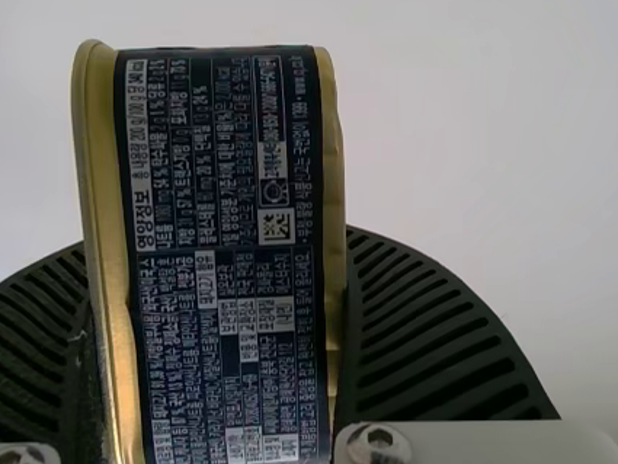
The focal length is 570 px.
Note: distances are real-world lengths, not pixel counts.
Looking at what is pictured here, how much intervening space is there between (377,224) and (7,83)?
2.122ft

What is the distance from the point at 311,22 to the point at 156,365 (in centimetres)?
59.5

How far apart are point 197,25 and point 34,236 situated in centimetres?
92.5

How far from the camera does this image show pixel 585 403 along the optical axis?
137.0 cm

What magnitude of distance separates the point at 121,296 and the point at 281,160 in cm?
3.8

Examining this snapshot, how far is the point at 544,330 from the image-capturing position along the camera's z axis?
1.10 meters

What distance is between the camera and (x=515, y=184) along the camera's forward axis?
77.9cm

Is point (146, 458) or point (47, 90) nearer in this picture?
point (146, 458)

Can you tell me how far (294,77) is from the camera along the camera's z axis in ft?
0.33

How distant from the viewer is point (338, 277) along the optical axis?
0.352 ft

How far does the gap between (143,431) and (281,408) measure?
0.087 ft

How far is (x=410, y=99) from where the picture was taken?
2.289ft

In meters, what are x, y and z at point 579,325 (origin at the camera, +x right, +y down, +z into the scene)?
(0.485, 0.167, 1.046)

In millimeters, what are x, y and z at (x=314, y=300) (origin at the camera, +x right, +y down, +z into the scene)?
(1, 13, 107)

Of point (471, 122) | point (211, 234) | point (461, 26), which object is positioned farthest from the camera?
point (471, 122)

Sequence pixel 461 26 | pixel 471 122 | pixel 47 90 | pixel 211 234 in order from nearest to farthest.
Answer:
pixel 211 234 < pixel 461 26 < pixel 471 122 < pixel 47 90

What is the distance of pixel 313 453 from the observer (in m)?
0.11

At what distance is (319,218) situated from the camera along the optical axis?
0.344ft

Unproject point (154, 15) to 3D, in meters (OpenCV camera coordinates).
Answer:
(-0.192, -0.271, 0.693)

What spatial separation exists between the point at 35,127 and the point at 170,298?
1.01m

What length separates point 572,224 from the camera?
819 mm

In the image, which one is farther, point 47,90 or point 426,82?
point 47,90

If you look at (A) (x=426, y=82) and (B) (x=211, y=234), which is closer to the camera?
(B) (x=211, y=234)
